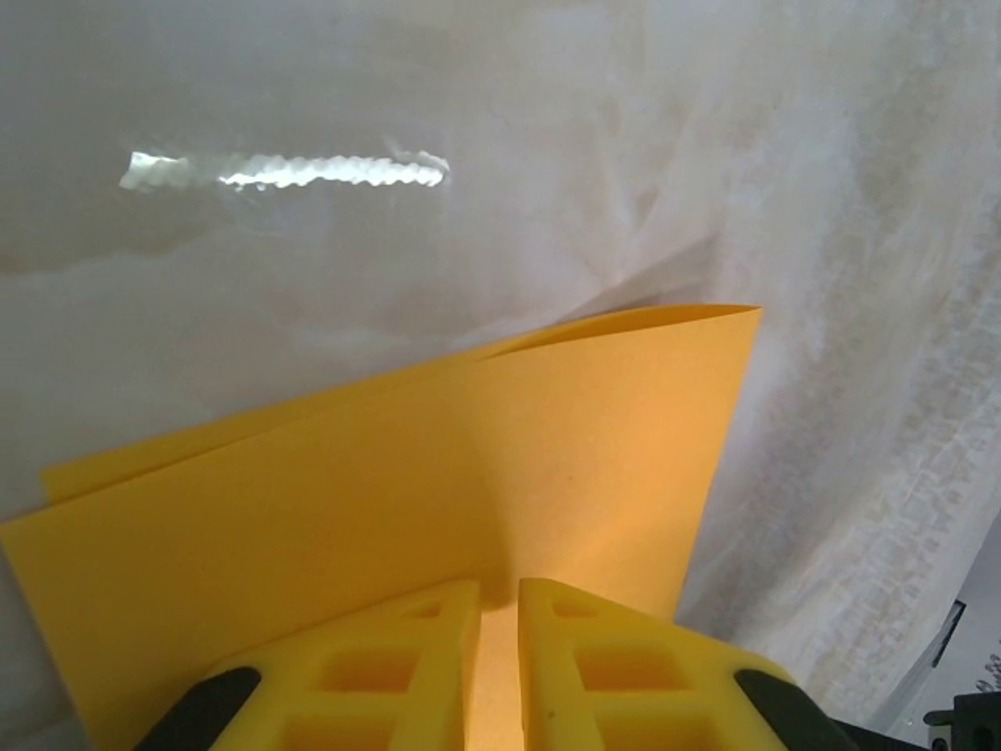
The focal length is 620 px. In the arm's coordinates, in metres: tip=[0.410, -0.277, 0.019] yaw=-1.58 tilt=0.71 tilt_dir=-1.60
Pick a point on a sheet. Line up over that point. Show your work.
Sheet: pixel (470, 454)
Going straight down, the gripper lands at: (490, 601)
Gap right in the picture ≈ -0.004 m
Gap up in the picture ≈ 0.028 m
Picture right, in the arm's axes = (cos(yaw), sin(yaw)) = (cos(-1.58), sin(-1.58)) = (-0.009, -1.000)
Picture up, in the arm's axes = (-sin(yaw), cos(yaw)) = (1.000, -0.009)
Move = gap right × picture right + gap up × picture up = -0.004 × (-0.009, -1.000) + 0.028 × (1.000, -0.009) = (0.028, 0.004) m
Goal = tip + move = (0.410, -0.277) + (0.028, 0.004) = (0.438, -0.273) m
Distance to move = √(0.028² + 0.004²) = 0.028 m
Lined up before moving (within 0.02 m)? 0.028 ≥ 0.02, so no
